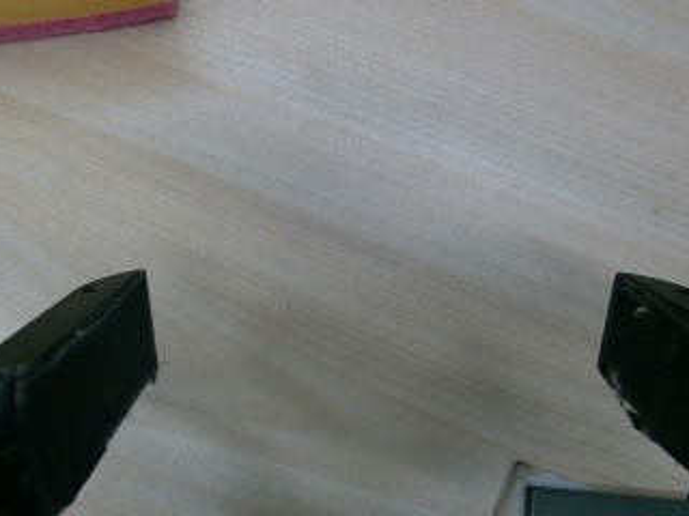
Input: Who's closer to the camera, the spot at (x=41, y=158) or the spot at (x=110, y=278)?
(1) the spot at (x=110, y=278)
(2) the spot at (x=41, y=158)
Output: 1
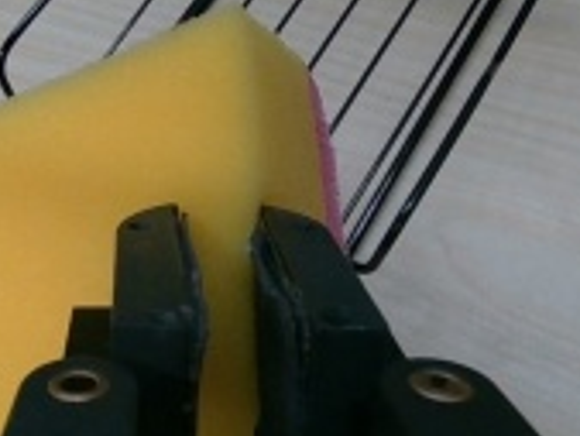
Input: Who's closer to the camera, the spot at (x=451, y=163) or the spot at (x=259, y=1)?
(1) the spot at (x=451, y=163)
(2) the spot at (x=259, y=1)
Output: 1
